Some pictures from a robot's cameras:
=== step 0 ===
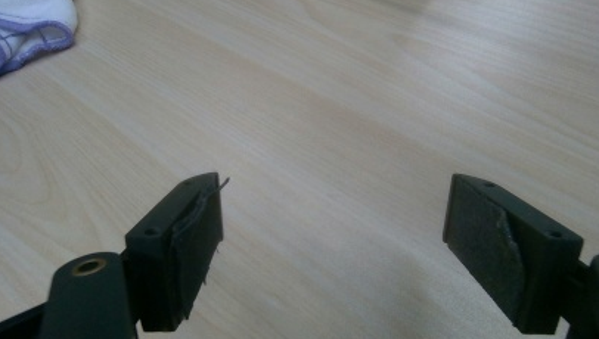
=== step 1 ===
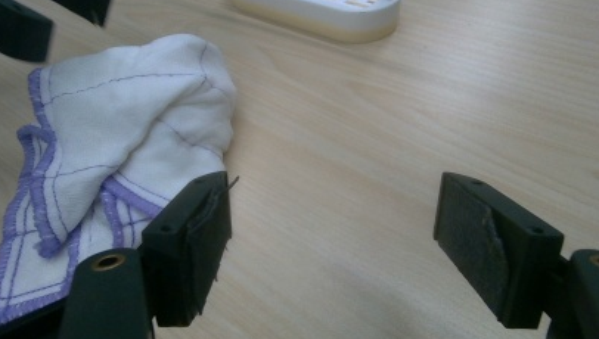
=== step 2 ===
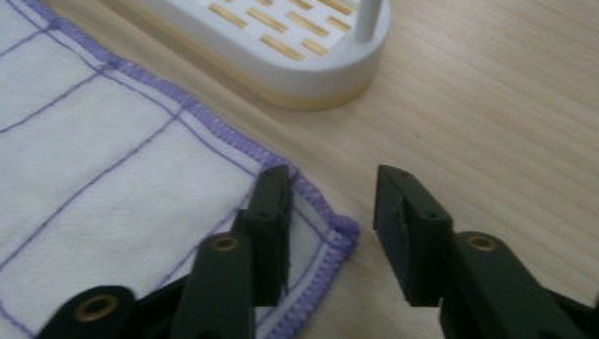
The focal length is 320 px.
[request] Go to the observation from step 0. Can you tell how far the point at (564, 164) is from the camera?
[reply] 14.5cm
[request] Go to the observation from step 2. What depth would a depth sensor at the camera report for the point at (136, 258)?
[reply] 11.3cm
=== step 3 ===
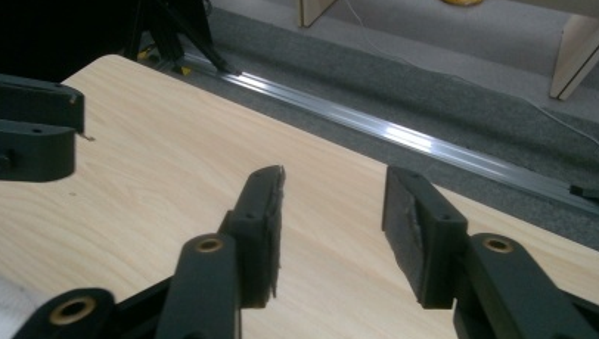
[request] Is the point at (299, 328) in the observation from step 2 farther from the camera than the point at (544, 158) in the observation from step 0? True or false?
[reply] false
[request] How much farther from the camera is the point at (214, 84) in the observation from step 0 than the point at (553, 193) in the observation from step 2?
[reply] 6.4cm
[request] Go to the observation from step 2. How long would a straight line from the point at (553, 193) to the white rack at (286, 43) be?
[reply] 12.4cm
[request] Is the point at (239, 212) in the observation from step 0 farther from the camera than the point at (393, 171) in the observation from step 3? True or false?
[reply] true
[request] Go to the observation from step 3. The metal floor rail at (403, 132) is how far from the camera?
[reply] 117.3cm
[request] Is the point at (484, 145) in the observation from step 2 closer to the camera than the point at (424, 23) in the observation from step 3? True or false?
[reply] true
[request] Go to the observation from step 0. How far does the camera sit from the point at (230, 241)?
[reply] 14.0cm
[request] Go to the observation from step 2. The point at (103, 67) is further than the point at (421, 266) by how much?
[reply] 7.4cm
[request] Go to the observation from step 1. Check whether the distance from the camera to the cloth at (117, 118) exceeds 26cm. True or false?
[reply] false
